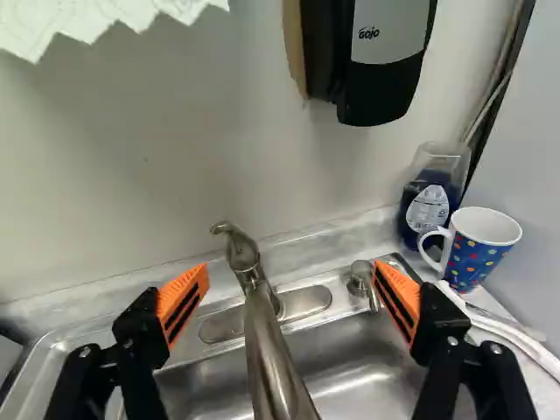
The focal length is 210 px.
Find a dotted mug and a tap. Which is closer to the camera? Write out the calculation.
Dotted mug: pixel (481, 235), depth ~ 31.6 cm
Tap: pixel (281, 397), depth ~ 15.2 cm
Compare the depths: 15.2 < 31.6
Answer: tap
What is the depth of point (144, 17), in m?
0.086
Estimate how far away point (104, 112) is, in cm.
25.4
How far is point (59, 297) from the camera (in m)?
0.392
